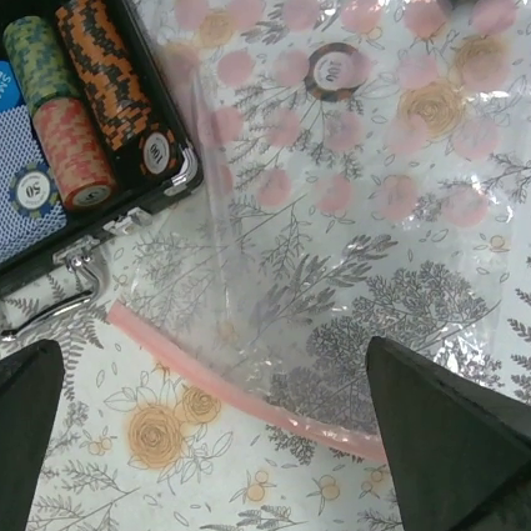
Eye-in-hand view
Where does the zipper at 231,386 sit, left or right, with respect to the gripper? Right
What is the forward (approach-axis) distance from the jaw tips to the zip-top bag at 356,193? 7.3 inches
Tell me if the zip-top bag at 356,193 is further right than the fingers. Yes
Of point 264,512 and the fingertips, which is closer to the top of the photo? The fingertips
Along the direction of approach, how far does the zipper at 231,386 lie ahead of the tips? 3.8 inches
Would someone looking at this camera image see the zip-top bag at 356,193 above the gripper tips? Yes
